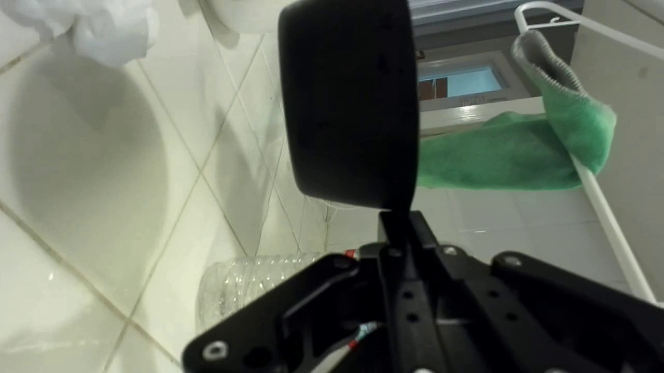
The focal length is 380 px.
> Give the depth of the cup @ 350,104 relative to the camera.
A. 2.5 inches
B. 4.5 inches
B.
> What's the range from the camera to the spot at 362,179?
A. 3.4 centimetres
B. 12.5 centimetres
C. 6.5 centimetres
B.
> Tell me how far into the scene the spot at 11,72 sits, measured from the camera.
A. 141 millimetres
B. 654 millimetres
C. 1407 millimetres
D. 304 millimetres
A.
